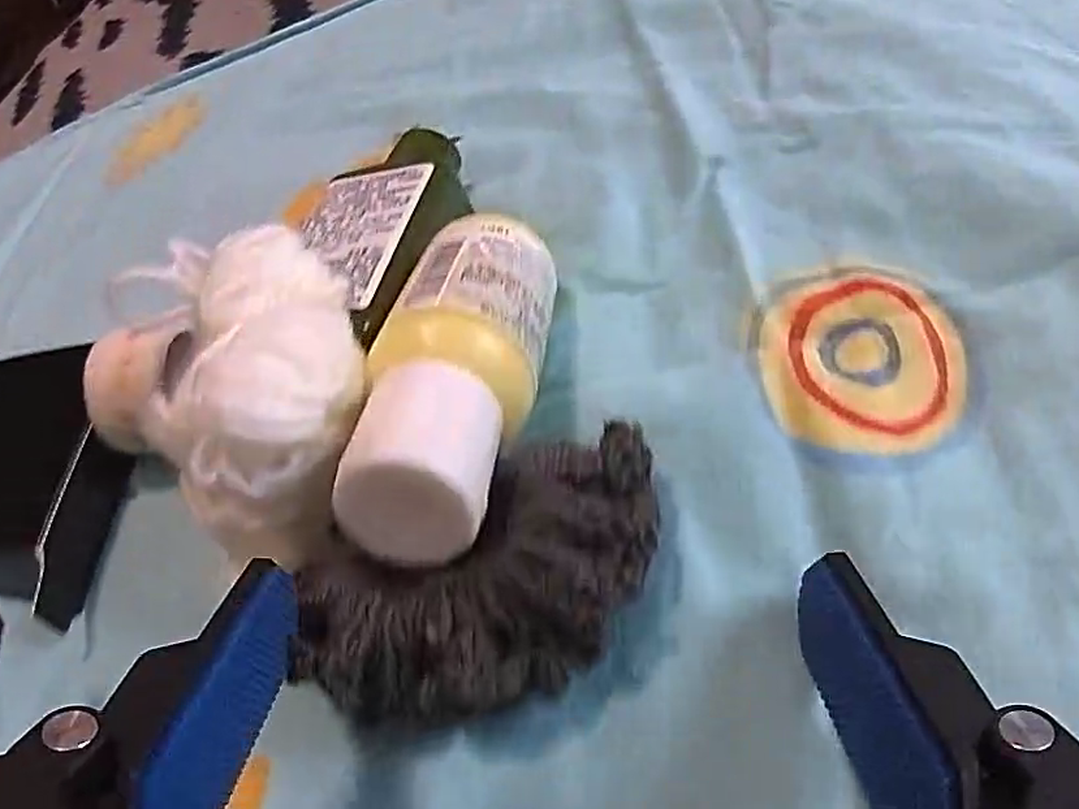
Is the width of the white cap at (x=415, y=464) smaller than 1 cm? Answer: No.
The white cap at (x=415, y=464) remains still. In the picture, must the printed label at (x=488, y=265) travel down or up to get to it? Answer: Down.
